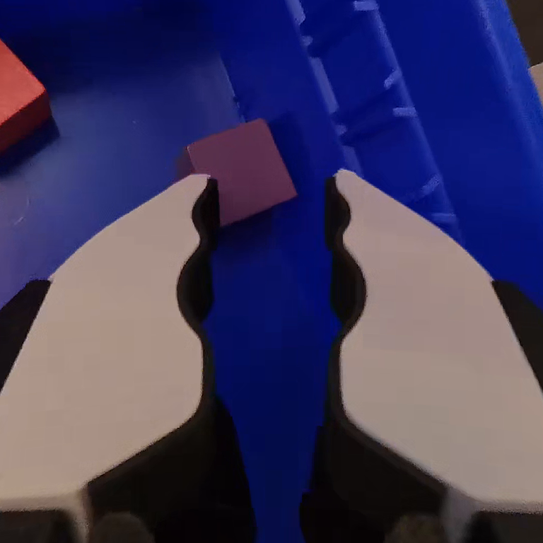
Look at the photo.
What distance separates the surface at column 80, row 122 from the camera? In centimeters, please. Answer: approx. 16.6cm
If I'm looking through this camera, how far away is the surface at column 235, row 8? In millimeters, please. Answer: approx. 158mm
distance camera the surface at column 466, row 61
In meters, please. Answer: approx. 0.098m
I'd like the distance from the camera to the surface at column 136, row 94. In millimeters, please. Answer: approx. 171mm
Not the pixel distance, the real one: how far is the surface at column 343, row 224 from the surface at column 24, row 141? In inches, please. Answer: approx. 4.1in
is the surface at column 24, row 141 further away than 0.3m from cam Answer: no
